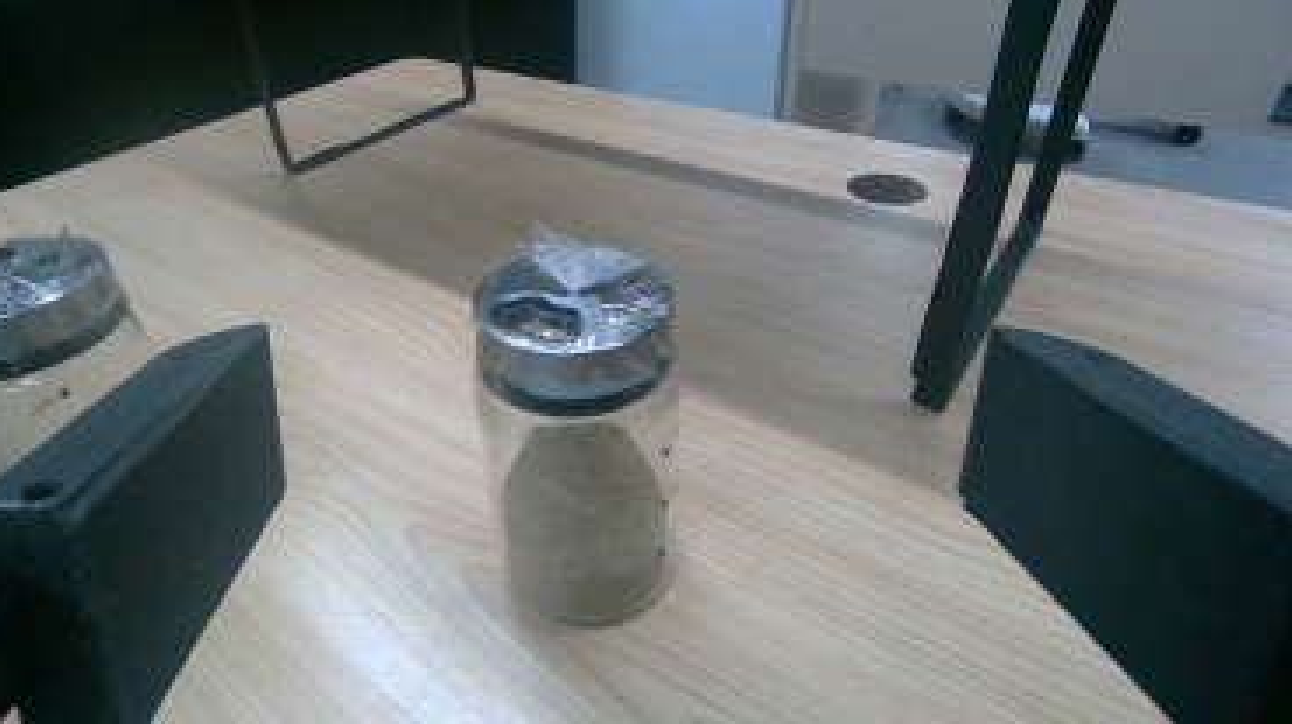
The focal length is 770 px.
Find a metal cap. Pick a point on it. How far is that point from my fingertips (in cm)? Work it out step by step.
Where the fingertips would meet: pixel (613, 351), depth: about 11.2 cm
Metal cap: pixel (575, 362), depth: about 21.9 cm
Ahead = object depth - fingertip depth = 21.9 - 11.2 = 10.7 cm
Right of the fingertips: about -0.2 cm
Down from the fingertips: about 0.9 cm
Straight-line distance = sqrt(ahead^2 + right^2 + down^2) = sqrt(10.7^2 + (-0.2)^2 + 0.9^2) = 10.7 cm
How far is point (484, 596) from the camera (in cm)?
28.8
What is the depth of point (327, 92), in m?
0.872
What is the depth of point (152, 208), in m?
0.622
